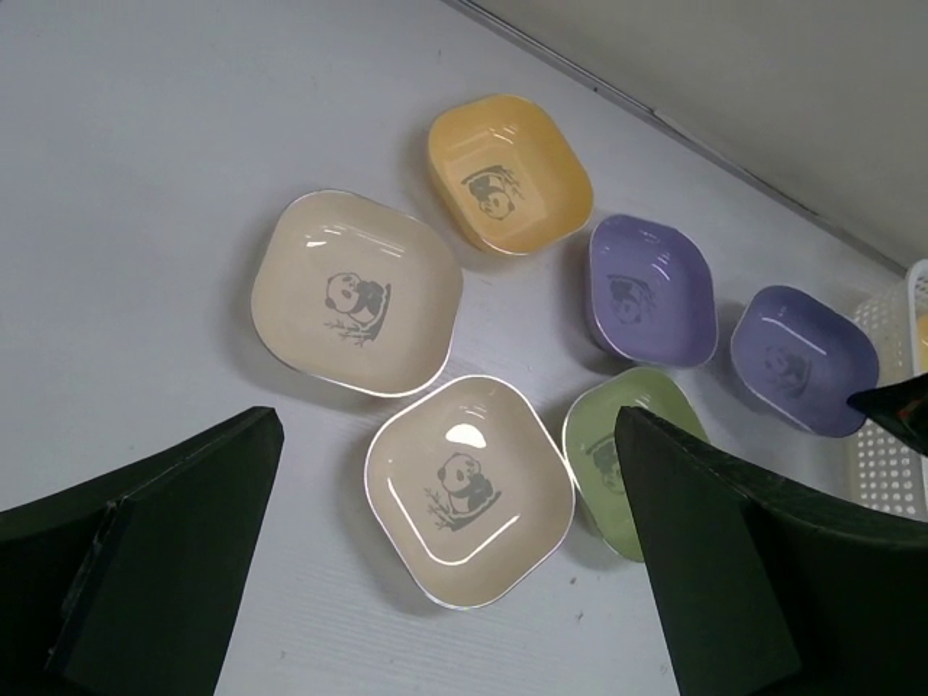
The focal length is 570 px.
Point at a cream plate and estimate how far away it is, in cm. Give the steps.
Pixel: (358, 283)
Edge pixels: (263, 261), (453, 324)
Span in pixels = sqrt((453 - 263)**2 + (324 - 261)**2) = 200 px
True span ~ 14.2 cm
Depth = focal length * true span / span in pixels = 570 * 14.2 / 200 = 40.5 cm
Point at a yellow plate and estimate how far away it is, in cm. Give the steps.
Pixel: (514, 184)
Edge pixels: (464, 104), (550, 243)
Span in pixels = sqrt((550 - 464)**2 + (243 - 104)**2) = 163 px
True span ~ 14.0 cm
Depth = focal length * true span / span in pixels = 570 * 14.0 / 163 = 49.0 cm
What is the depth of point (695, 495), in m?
0.101
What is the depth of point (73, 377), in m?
0.345
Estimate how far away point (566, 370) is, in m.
0.492
